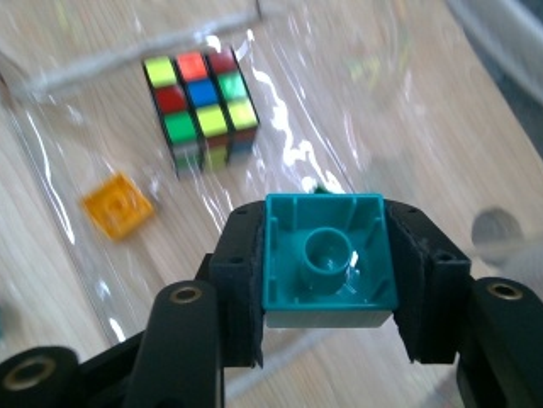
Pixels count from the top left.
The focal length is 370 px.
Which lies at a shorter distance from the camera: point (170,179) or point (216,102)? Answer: point (216,102)
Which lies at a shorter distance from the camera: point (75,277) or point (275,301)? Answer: point (275,301)
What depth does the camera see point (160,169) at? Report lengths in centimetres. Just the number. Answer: 26.3
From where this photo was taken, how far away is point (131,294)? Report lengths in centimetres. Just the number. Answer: 24.2
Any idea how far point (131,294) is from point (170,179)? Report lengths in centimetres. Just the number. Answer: 8.1
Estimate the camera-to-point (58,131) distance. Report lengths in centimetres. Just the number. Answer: 25.8
